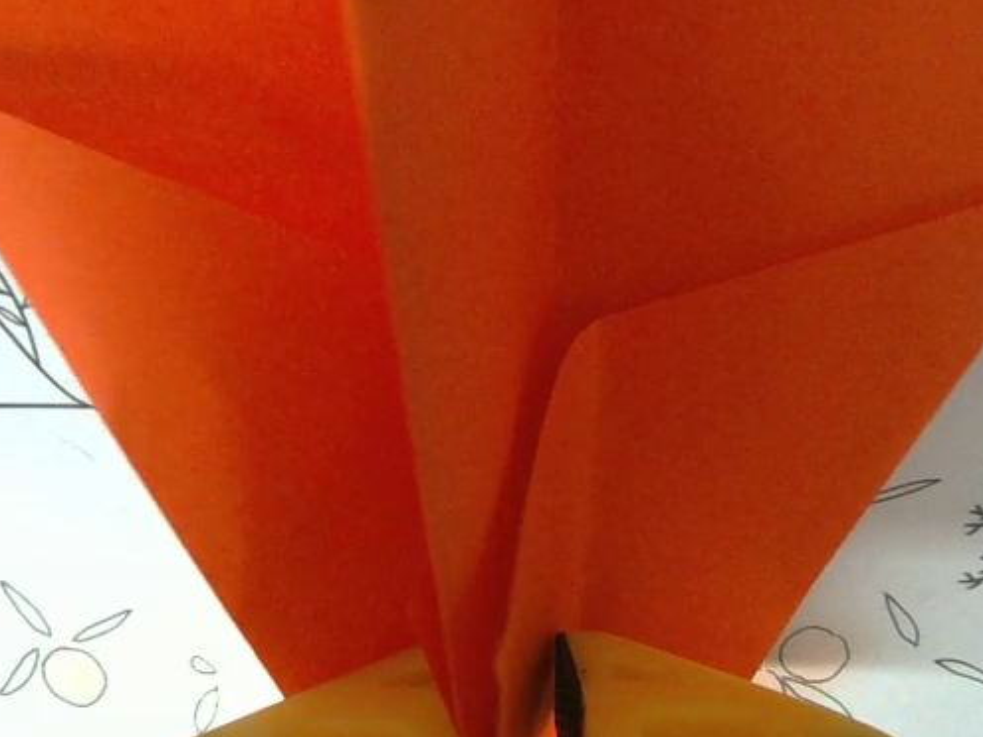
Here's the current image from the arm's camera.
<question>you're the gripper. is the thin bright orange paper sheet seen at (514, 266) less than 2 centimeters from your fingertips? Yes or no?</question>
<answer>No.</answer>
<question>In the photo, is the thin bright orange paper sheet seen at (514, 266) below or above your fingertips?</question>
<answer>Above.</answer>
